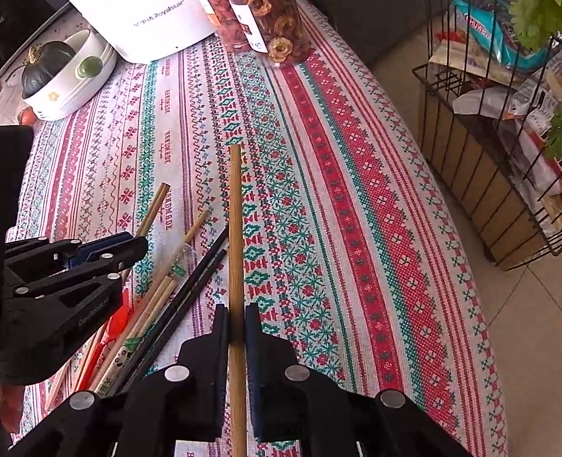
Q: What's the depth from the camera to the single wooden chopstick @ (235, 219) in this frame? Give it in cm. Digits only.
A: 14.6
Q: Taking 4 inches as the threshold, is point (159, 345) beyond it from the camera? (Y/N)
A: Y
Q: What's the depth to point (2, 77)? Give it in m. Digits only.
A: 0.366
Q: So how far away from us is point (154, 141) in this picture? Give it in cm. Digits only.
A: 28.5
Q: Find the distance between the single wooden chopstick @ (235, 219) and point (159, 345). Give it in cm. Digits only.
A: 12.0
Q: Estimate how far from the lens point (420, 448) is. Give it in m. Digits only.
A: 0.053
